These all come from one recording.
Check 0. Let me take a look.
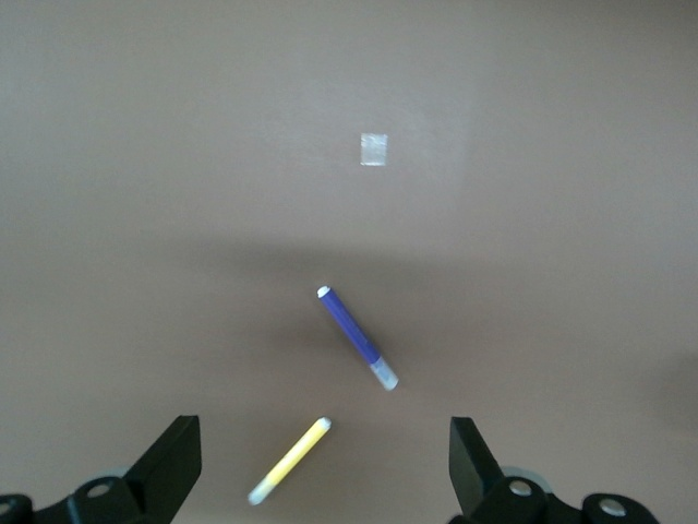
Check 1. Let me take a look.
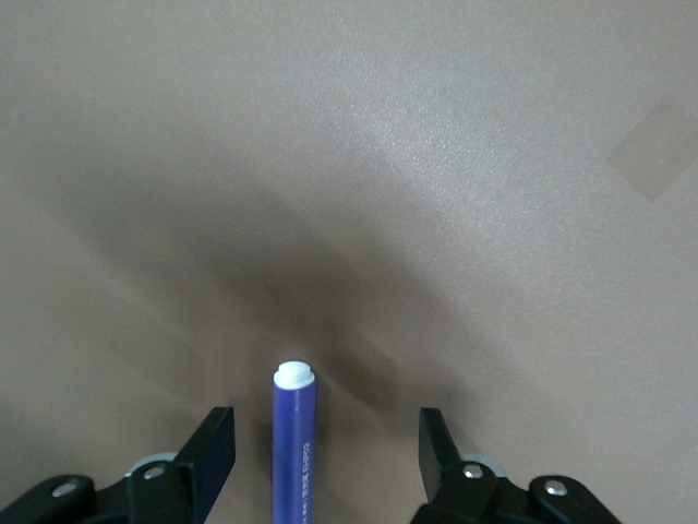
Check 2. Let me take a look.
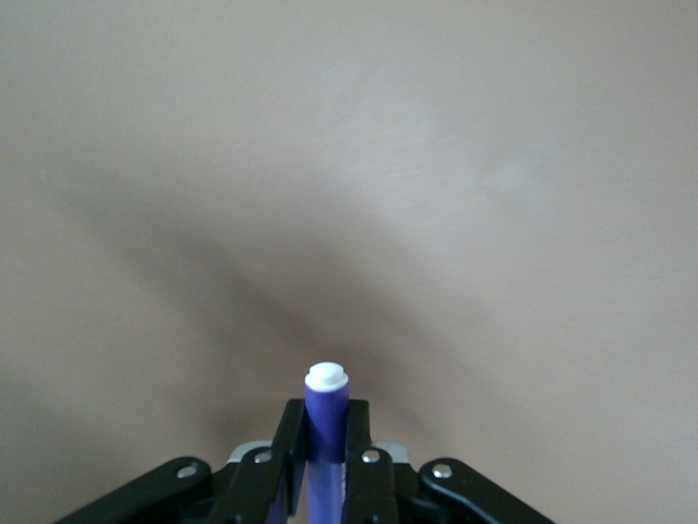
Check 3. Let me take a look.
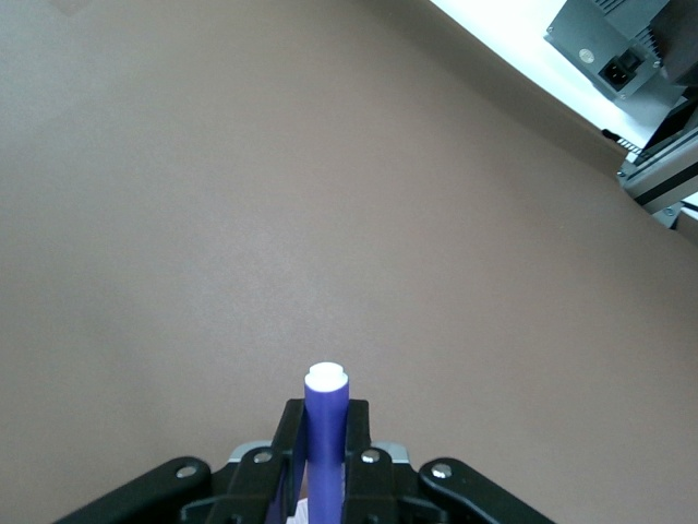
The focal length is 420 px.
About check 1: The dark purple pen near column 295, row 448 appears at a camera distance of 150 mm.
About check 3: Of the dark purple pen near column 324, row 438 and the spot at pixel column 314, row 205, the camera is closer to the dark purple pen near column 324, row 438.
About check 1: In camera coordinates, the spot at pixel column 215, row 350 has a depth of 159 mm.
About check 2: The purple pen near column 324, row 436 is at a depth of 149 mm.
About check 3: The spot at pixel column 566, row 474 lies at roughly 317 mm from the camera.
